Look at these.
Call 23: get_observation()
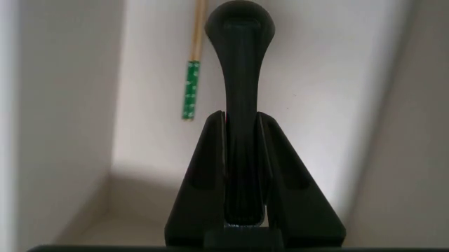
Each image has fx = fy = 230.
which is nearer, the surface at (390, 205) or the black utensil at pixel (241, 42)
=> the black utensil at pixel (241, 42)
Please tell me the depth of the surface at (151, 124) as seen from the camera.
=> 0.304 m
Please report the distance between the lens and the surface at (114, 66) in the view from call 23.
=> 0.278 m
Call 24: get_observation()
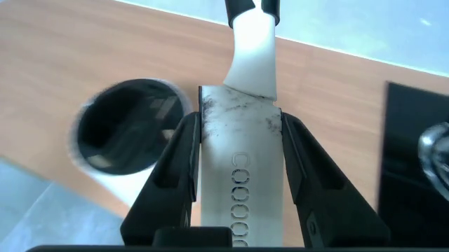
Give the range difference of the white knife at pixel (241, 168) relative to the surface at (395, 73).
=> -0.529 m
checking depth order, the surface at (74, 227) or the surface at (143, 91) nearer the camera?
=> the surface at (143, 91)
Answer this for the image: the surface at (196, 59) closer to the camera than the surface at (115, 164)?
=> no
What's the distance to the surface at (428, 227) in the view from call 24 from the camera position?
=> 0.415 m
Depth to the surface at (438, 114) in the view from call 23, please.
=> 0.196 m
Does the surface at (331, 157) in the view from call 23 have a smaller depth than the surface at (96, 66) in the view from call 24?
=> yes
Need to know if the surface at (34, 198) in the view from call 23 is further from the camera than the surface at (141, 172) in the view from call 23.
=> no
